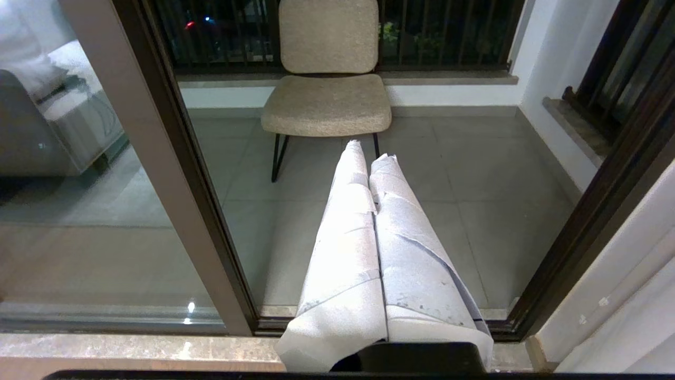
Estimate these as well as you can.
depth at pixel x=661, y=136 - 0.6m.
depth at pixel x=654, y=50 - 1.3m.
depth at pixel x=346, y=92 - 1.7m.
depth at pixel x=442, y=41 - 2.0m.
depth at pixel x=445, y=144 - 1.9m.
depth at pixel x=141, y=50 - 0.5m.
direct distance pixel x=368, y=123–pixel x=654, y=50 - 1.1m.
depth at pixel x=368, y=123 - 1.5m.
